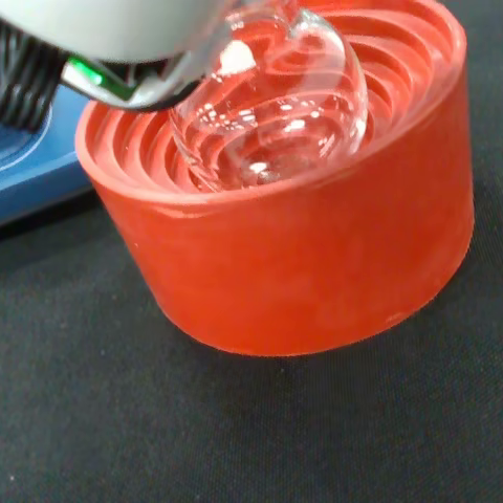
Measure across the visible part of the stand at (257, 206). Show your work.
Physical size ≈ 8.5 cm
Opposite edges: (138, 264), (468, 104)
Size in pixels = sqrt((468 - 138)^2 + (264 - 104)^2) = 367 px
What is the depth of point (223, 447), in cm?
14.2
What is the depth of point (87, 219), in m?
0.220
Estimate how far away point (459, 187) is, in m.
0.149
